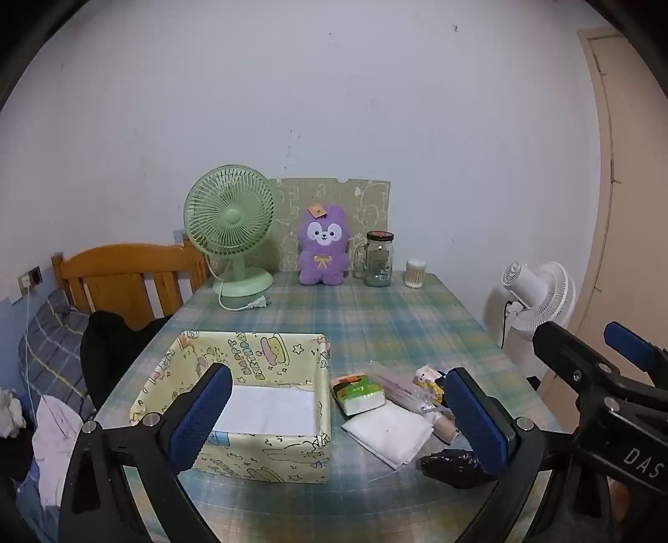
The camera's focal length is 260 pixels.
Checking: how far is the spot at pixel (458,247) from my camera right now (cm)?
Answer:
roughly 77 centimetres
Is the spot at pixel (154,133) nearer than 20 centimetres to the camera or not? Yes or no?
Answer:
no
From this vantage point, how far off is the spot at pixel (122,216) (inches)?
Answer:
roughly 25 inches
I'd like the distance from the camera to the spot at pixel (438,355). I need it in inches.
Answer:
roughly 16 inches
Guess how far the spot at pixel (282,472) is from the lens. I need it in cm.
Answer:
roughly 20 centimetres
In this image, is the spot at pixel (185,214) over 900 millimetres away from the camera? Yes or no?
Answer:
no
